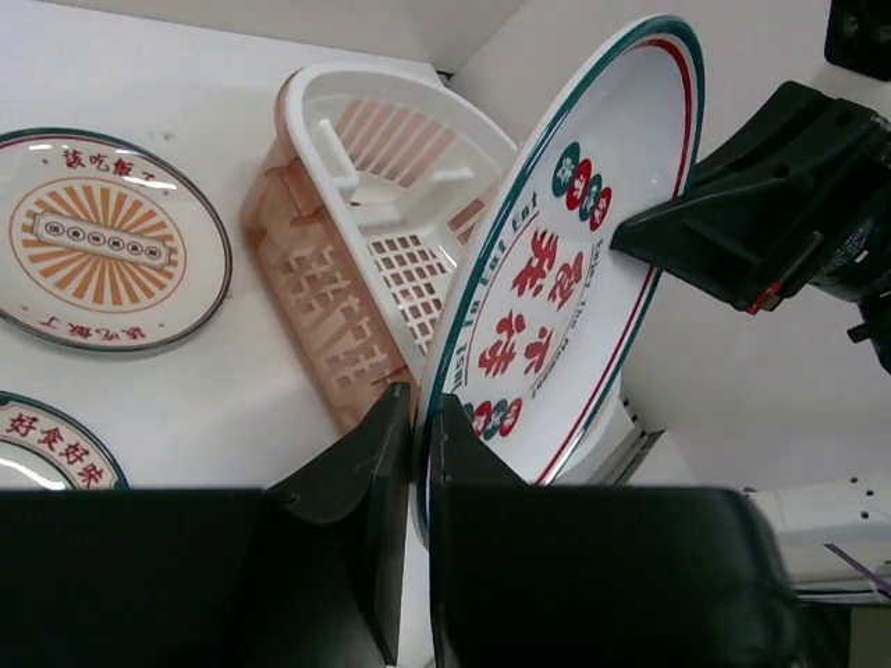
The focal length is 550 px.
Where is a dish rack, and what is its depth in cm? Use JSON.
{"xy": [382, 170], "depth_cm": 64.1}
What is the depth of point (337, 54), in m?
0.760
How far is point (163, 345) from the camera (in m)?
0.440
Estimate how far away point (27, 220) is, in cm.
40.8
